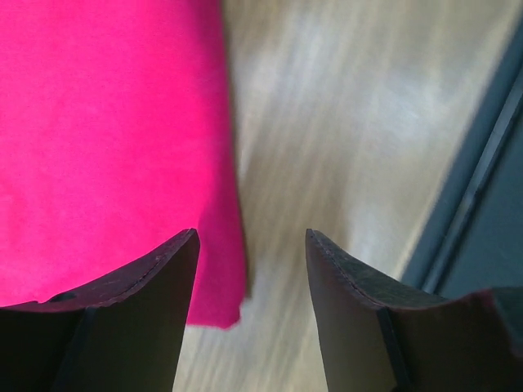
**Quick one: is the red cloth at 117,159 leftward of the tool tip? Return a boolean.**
True

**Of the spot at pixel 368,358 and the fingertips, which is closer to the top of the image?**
The fingertips

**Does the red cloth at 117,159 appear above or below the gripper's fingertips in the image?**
Above

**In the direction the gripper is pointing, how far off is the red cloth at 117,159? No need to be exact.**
2 inches

